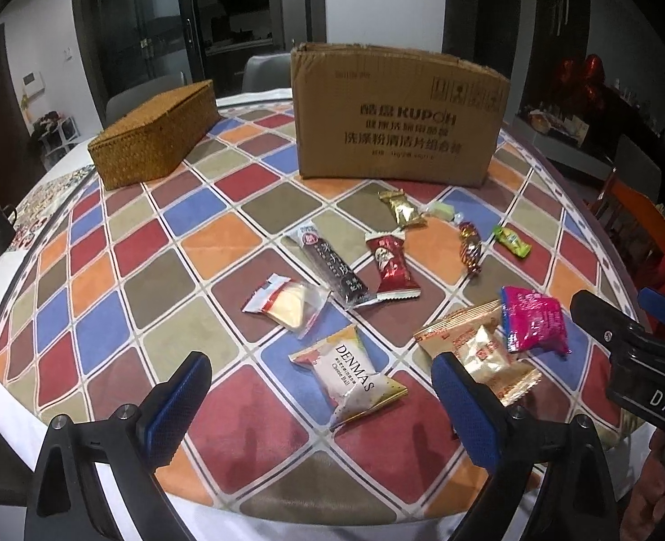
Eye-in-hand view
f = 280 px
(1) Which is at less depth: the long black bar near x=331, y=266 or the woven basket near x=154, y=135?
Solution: The long black bar.
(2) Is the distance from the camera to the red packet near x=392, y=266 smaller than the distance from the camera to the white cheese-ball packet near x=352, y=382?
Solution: No.
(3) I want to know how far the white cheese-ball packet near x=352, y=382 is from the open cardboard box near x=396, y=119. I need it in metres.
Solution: 0.248 m.
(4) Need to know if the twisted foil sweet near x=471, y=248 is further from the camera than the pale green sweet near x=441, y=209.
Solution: No.
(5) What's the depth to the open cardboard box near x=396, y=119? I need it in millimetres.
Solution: 250 mm.
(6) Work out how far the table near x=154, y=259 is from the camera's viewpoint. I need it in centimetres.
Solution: 24.0 cm.
